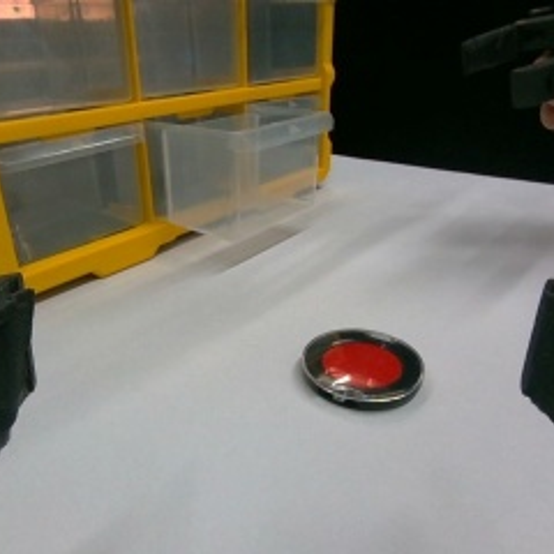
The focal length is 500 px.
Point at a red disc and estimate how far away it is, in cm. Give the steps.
Position in the image: (361, 363)
Edge pixels: (324, 365), (402, 365)
Size in the image = 402 - 324 = 78 px
Actual size ≈ 4.0 cm
Depth = focal length × actual size / size in the image = 500 × 4.0 / 78 = 25.6 cm
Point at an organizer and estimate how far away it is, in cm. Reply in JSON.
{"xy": [137, 118], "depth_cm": 37.1}
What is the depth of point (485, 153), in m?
0.733
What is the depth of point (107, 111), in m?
0.351
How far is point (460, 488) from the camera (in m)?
0.195
